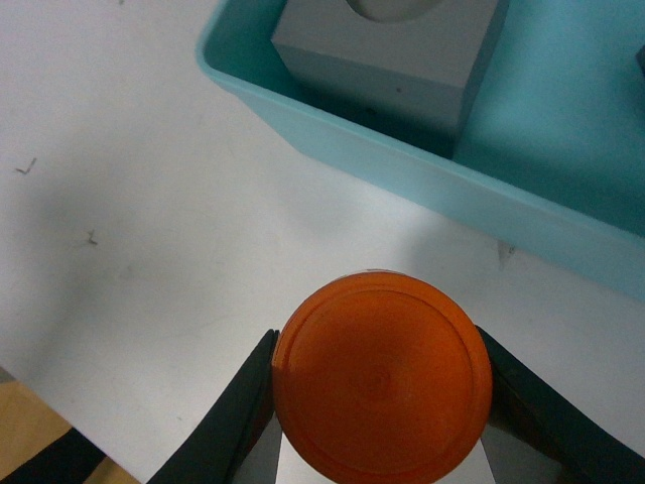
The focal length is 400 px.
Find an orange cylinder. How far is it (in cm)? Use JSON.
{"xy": [381, 379], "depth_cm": 8.5}
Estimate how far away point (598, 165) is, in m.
0.220
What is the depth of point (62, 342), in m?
0.287
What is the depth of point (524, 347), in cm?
21.8
